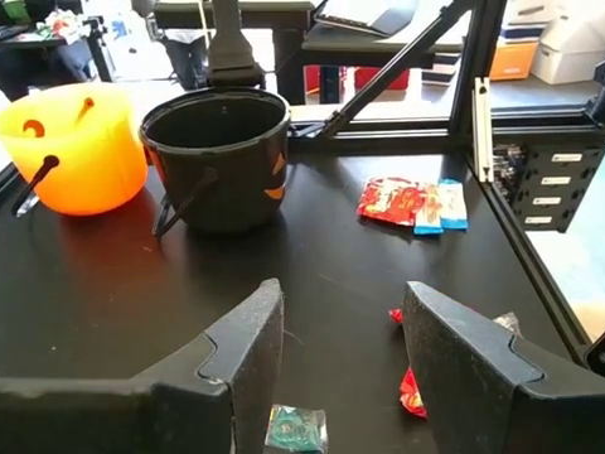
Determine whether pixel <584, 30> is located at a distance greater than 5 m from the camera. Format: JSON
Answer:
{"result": false}
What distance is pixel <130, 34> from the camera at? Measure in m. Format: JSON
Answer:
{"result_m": 2.414}
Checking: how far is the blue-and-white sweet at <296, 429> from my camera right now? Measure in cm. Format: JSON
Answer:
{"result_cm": 32.3}
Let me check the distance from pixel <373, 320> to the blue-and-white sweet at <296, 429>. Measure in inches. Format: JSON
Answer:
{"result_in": 5.2}
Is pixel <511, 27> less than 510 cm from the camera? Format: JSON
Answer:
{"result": true}
